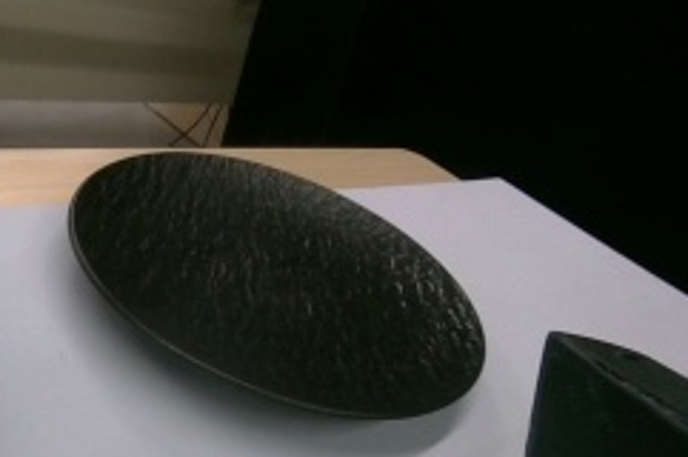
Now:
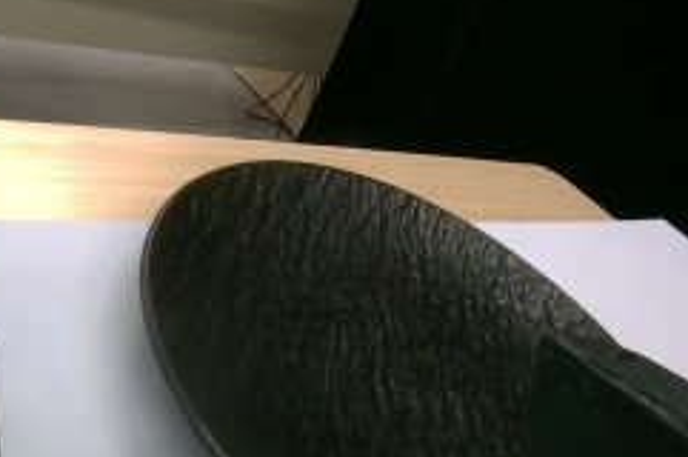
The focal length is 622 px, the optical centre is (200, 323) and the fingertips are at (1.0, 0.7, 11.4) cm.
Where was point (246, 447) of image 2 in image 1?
[153, 321]
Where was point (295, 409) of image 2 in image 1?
[185, 303]
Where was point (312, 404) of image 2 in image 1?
[198, 300]
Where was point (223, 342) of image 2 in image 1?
[131, 266]
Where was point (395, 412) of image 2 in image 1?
[260, 304]
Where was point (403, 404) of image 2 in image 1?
[266, 300]
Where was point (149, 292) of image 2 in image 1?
[74, 234]
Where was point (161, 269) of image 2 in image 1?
[82, 223]
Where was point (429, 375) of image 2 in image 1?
[287, 283]
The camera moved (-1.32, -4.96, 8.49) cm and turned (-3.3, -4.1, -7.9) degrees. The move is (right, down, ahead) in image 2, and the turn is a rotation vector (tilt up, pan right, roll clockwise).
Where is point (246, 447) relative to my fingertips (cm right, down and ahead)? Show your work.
Same point in image 1: (153, 321)
Lens distortion: small
With the camera's turn undone = (153, 321) rotated by (3.3, 4.1, 7.9) degrees = (201, 282)
Parallax in y = 282 - 447 = -165 px
Pixels from centre = 282 - 323 = -41 px
Depth = (focal length * move down - pixels from centre * move ahead) / parallax = (622 * (-4.96) - (-41) * 8.49) / (-165) = (-3085.12 - (-348.09)) / (-165) = -2737.03 / (-165) = 16.6 cm
Right of the camera = (x - centre x) * depth / focal length = (246 - 200) * 16.6 / 622 = 1.2 cm
Down from the camera = (y - centre y) * depth / focal length = (447 - 323) * 16.6 / 622 = 3.3 cm
From the fingertips = (right, down, depth) - fingertips = (1.2, 3.3, 16.6) - (1.0, 0.7, 11.4) = (0.2, 2.6, 5.2) cm
Is that point where the fingertips would close? no
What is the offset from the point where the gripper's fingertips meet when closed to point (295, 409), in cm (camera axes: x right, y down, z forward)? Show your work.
Same point in image 1: (185, 303)
Lens distortion: small
With the camera's turn undone = (185, 303) rotated by (3.3, 4.1, 7.9) degrees = (235, 268)
Parallax in y = 268 - 409 = -141 px
Pixels from centre = 268 - 323 = -55 px
Depth = (focal length * move down - pixels from centre * move ahead) / parallax = (622 * (-4.96) - (-55) * 8.49) / (-141) = (-3085.12 - (-466.95)) / (-141) = -2618.17 / (-141) = 18.6 cm
Right of the camera = (x - centre x) * depth / focal length = (295 - 200) * 18.6 / 622 = 2.8 cm
Down from the camera = (y - centre y) * depth / focal length = (409 - 323) * 18.6 / 622 = 2.6 cm
From the fingertips = (right, down, depth) - fingertips = (2.8, 2.6, 18.6) - (1.0, 0.7, 11.4) = (1.8, 1.9, 7.2) cm
Is that point where the fingertips would close? no
